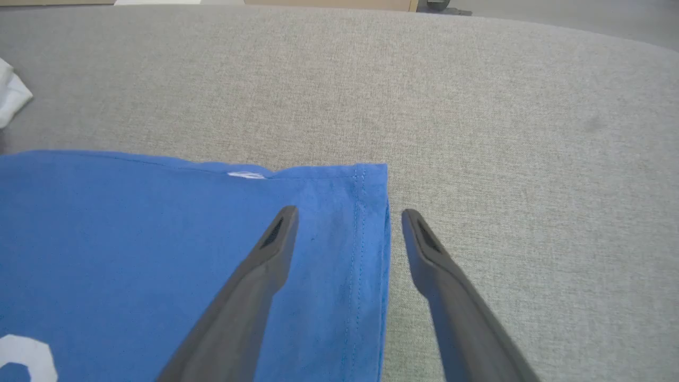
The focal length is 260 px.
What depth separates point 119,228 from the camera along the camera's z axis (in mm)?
160

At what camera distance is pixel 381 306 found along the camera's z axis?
0.459ft

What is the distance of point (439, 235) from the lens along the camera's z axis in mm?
154

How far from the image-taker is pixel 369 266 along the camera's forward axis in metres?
0.146

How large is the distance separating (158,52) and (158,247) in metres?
0.168

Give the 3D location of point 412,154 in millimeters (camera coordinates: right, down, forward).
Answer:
(49, -23, 174)

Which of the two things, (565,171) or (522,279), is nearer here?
(522,279)

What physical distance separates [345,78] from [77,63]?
0.233 meters

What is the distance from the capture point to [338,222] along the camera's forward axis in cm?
15.4

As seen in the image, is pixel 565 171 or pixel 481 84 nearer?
pixel 565 171

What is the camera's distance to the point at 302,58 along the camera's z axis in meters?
0.208

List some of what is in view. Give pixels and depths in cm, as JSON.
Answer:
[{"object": "stitched blue hem", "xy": [366, 254], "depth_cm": 14.8}]

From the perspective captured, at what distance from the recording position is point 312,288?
14.5cm

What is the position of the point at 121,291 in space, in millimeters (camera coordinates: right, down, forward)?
(-127, 59, 148)

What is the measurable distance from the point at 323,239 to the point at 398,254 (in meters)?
0.044

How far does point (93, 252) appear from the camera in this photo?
156 mm

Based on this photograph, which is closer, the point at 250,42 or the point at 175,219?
the point at 175,219
